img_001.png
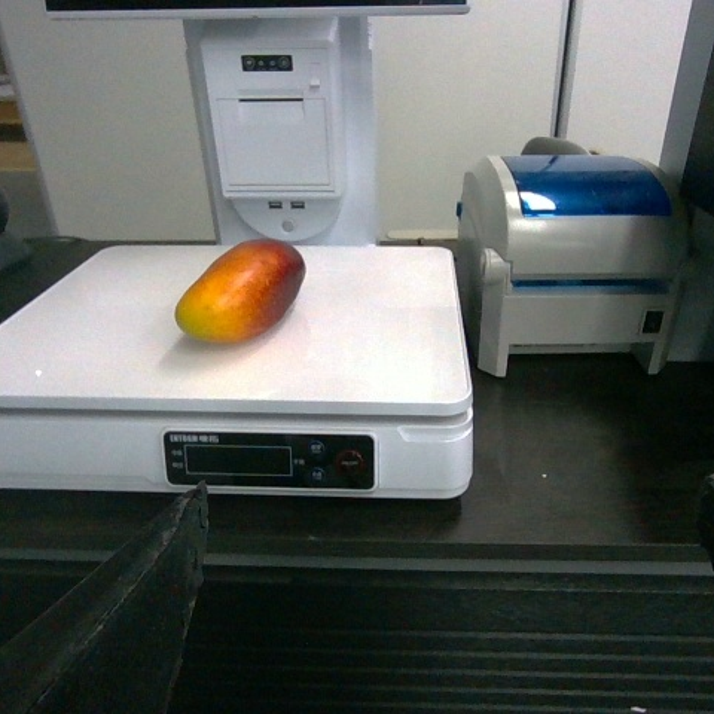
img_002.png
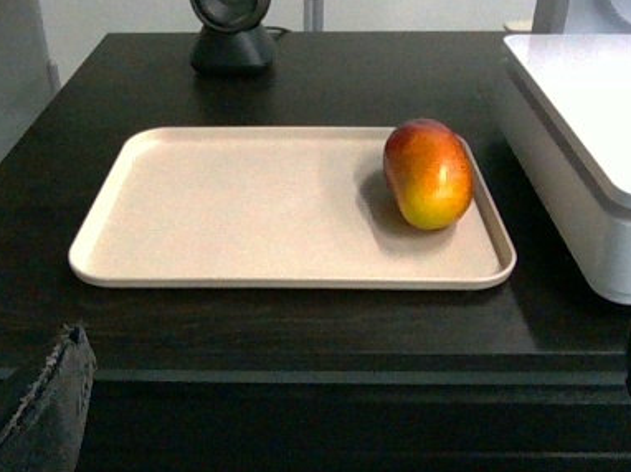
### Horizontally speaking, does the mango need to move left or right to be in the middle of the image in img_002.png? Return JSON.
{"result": "left"}

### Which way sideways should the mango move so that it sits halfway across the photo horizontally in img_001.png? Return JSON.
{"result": "right"}

